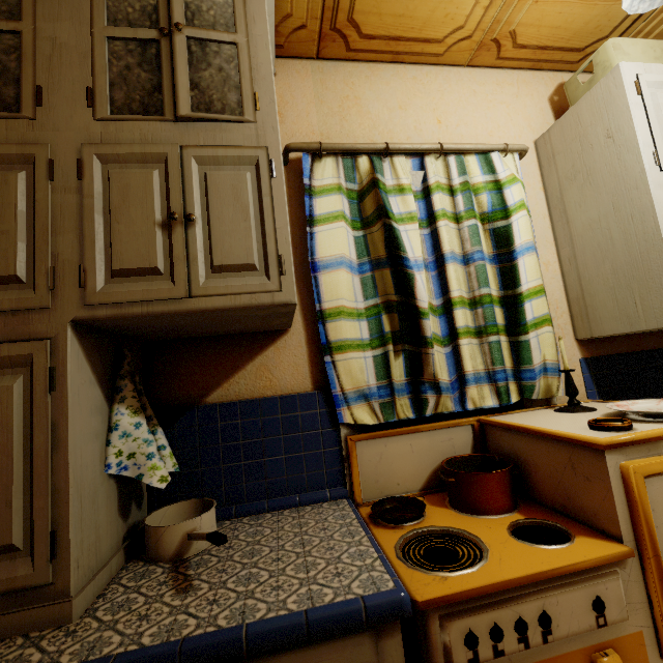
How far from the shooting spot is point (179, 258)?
3.11 feet

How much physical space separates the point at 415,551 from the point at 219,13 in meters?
1.84

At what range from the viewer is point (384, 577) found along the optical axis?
32.4 inches

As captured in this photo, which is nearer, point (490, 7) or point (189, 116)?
point (189, 116)

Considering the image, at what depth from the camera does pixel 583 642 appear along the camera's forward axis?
0.85 m

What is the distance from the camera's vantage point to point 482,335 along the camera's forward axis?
1.56m

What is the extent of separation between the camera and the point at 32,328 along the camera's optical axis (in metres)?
0.87

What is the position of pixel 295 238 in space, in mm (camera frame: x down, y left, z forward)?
(-433, 167, 1549)

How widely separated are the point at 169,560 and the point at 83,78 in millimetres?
1480

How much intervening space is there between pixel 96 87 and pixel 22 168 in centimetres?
32

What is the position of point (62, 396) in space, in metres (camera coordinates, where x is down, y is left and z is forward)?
(0.17, 0.70, 0.86)

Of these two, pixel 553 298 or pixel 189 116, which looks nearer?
pixel 189 116

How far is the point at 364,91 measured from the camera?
5.65ft

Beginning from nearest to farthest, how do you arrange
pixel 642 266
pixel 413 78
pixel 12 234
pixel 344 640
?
pixel 344 640, pixel 12 234, pixel 642 266, pixel 413 78

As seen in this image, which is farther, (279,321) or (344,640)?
(279,321)

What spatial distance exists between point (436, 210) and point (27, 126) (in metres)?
1.52

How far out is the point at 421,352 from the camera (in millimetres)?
1440

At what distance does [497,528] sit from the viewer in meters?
1.07

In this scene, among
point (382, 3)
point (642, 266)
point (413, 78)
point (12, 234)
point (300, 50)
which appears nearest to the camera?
point (12, 234)

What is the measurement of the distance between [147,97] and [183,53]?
0.18m

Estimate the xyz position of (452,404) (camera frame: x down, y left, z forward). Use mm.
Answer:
(330, -545, 1498)

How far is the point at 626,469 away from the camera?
0.93 metres

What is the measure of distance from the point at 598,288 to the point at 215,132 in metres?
1.76
